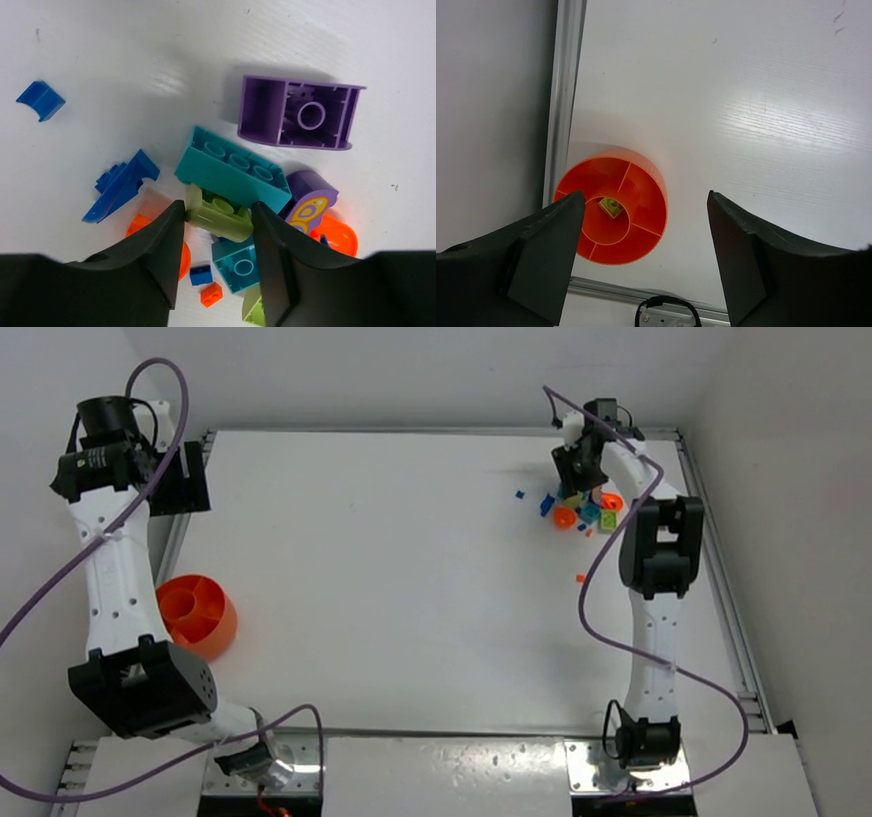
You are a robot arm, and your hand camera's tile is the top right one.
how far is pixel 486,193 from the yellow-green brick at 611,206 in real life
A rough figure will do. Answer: ~7 inches
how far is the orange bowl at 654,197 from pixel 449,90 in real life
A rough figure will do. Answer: ~11 inches
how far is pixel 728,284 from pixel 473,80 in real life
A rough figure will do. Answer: ~14 inches
